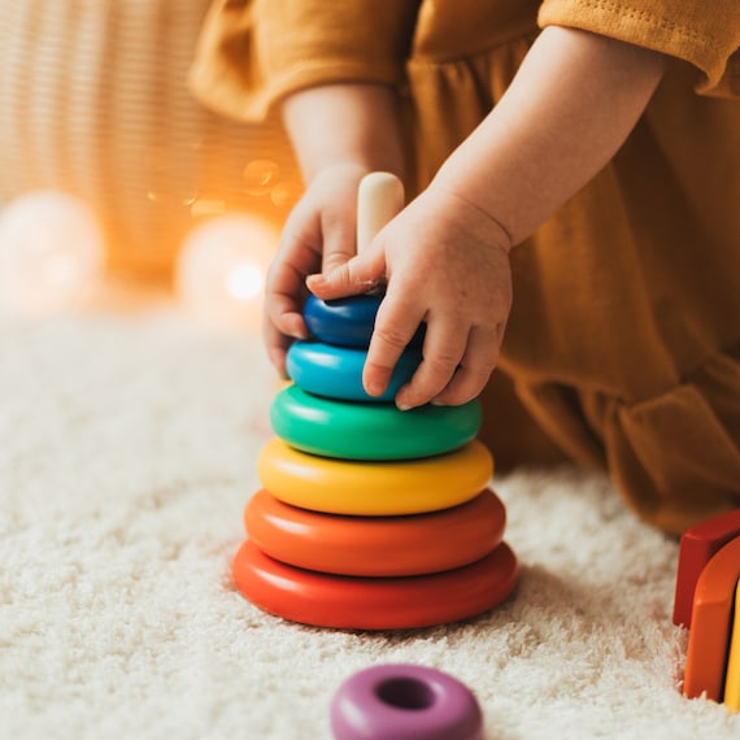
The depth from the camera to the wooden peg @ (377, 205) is 70 cm.
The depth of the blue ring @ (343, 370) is 68 cm.
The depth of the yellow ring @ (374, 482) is 68 cm.
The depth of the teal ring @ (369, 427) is 68 cm.
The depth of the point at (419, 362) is 68 cm.
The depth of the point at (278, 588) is 69 cm.
